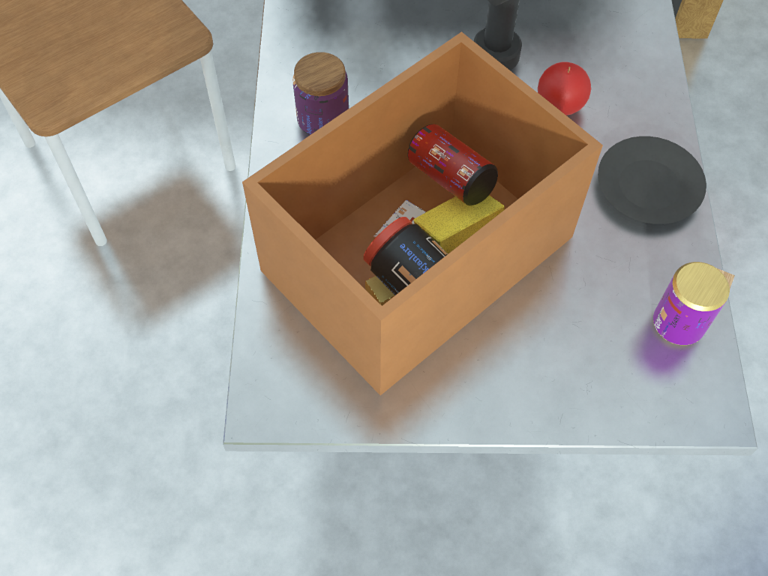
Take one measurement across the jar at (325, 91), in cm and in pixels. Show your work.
Actual size ≈ 8.0 cm
Edges: (294, 95), (347, 89)
Size in the image = √((347 − 294)² + (95 − 89)²) = 53 px
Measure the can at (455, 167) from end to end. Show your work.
Actual size ≈ 13.4 cm
Edges: (413, 136), (490, 192)
Size in the image = √((490 − 413)² + (192 − 136)²) = 95 px
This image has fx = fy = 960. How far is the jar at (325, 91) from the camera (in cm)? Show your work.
Depth = focal length × actual size ÷ size in the image = 960 × 8.0 ÷ 53 = 144.9 cm
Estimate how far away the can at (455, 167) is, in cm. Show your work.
Depth = focal length × actual size ÷ size in the image = 960 × 13.4 ÷ 95 = 135.4 cm
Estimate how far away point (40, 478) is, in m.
2.089
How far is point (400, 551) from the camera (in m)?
2.017
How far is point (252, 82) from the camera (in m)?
2.638
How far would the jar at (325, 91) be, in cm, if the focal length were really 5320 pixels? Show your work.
Depth = focal length × actual size ÷ size in the image = 5320 × 8.0 ÷ 53 = 803.0 cm
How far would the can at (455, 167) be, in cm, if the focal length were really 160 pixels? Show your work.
Depth = focal length × actual size ÷ size in the image = 160 × 13.4 ÷ 95 = 22.6 cm
